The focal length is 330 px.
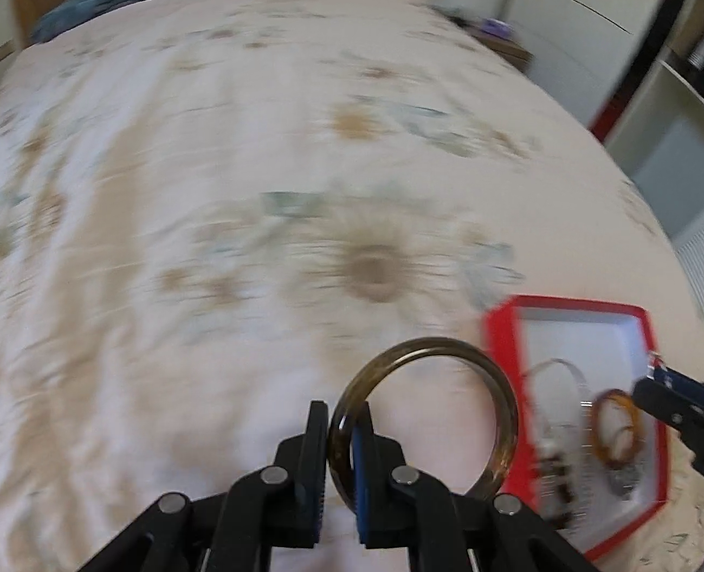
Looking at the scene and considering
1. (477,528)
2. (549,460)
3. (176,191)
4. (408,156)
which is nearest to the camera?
(477,528)

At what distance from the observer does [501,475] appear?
0.352 ft

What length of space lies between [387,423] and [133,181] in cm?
31.5

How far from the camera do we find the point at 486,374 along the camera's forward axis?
4.79 inches

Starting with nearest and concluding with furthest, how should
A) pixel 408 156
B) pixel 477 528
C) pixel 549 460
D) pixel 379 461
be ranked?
1. pixel 477 528
2. pixel 379 461
3. pixel 549 460
4. pixel 408 156

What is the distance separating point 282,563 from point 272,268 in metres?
0.200

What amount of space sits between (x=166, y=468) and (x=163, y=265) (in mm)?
151

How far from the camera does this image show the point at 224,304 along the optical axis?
0.222 metres

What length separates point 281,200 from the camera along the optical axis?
27.1cm

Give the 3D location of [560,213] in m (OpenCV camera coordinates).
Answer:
(0.236, -0.088, 0.319)

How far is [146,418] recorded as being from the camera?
17.7cm

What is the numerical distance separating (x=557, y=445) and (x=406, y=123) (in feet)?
1.200

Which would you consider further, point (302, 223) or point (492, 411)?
point (302, 223)

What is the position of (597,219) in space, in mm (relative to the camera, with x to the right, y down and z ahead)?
(305, -92, 327)

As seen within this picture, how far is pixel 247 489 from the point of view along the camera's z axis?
2.55 inches

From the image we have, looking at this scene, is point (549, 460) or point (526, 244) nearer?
point (549, 460)

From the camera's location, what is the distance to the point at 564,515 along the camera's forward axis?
172 mm

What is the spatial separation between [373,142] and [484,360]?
0.912 feet

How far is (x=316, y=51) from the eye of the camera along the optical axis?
469 millimetres

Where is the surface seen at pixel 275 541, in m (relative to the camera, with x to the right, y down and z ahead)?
(-0.017, 0.058, 0.058)

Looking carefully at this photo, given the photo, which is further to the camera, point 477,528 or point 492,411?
point 492,411

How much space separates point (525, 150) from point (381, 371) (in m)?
0.409

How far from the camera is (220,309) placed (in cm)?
22.0
